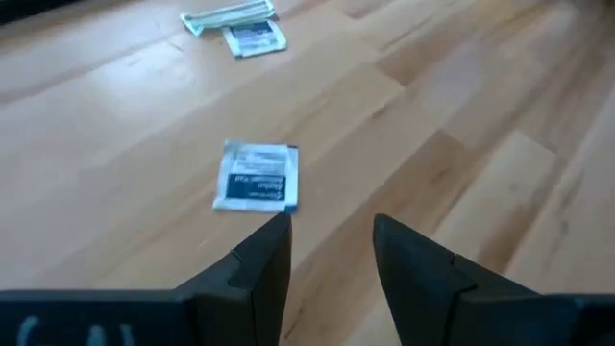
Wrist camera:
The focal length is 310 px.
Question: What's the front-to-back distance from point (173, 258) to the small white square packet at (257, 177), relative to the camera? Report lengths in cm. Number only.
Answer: 3.3

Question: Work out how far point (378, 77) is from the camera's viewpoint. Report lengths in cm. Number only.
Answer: 27.0

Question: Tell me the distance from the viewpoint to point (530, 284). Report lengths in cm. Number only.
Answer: 18.1

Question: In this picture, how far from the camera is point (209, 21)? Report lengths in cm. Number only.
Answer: 28.8

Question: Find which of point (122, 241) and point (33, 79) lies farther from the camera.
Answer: point (33, 79)

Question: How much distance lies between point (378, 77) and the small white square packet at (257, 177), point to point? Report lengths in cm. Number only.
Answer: 14.4

